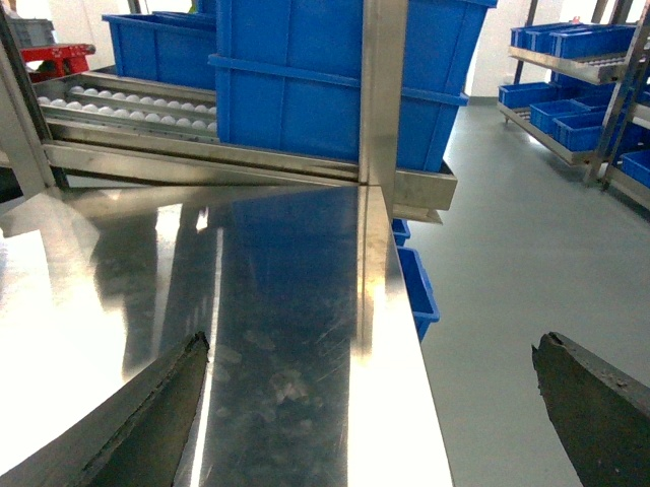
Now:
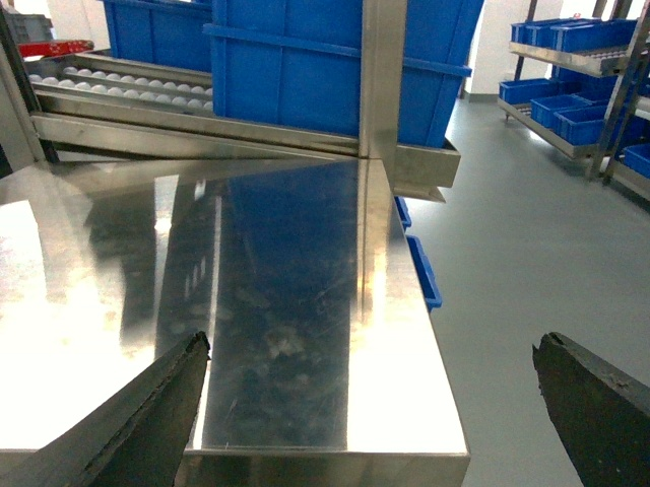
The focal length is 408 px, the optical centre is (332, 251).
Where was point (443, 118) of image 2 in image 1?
[440, 144]
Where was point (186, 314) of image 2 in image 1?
hidden
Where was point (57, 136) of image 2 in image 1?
[67, 163]
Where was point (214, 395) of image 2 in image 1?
[227, 441]
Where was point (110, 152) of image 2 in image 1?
[117, 177]
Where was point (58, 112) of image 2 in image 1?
[68, 139]
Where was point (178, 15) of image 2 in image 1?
[182, 35]
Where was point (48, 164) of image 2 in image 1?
[58, 190]
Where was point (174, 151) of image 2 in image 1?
[179, 177]
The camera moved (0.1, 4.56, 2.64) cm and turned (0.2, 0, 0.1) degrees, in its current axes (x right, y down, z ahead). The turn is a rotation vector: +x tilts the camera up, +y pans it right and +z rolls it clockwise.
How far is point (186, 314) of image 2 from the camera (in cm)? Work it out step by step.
Match in image 1: hidden, so can't triangulate
Depth ≈ 35.4 cm
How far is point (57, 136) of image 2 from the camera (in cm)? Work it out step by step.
Match in image 1: (67, 163)
Lens distortion: small
Without the rotation = (67, 163) rotated by (-0.2, 0, -0.1) degrees = (67, 165)
Shift in y = 165 - 136 = 29 px
Pixels from centre = 165 - 251 = -86 px
Depth = (focal length · move down - pixels from centre · move ahead) / shift = (408 · 4.56 - (-86) · 2.64) / 29 = (1860.48 - (-227.04)) / 29 = 2087.52 / 29 = 72.0 cm
